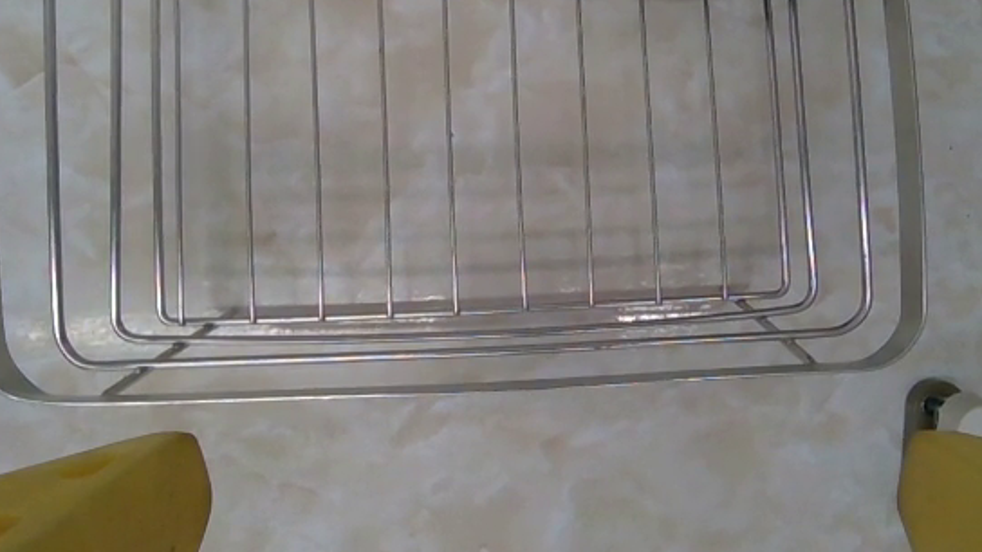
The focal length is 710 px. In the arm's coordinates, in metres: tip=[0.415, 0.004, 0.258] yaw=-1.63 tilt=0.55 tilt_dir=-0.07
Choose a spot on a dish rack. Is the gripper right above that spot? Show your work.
Dish rack: pixel (408, 165)
Where the gripper would land: (544, 325)
Offset right in the image ≈ -0.066 m
Offset up in the image ≈ 0.077 m
Image right, in the arm's axes = (cos(yaw), sin(yaw)) = (cos(-1.63), sin(-1.63)) = (-0.059, -0.998)
Image up, in the arm's axes = (-sin(yaw), cos(yaw)) = (0.998, -0.059)
Move = offset right × image right + offset up × image up = -0.066 × (-0.059, -0.998) + 0.077 × (0.998, -0.059) = (0.081, 0.061) m
Target = tip + move = (0.415, 0.004) + (0.081, 0.061) = (0.496, 0.065) m
Distance to move = √(0.081² + 0.061²) = 0.101 m
Lined up (within 0.02 m)? 0.101 ≥ 0.02, so no
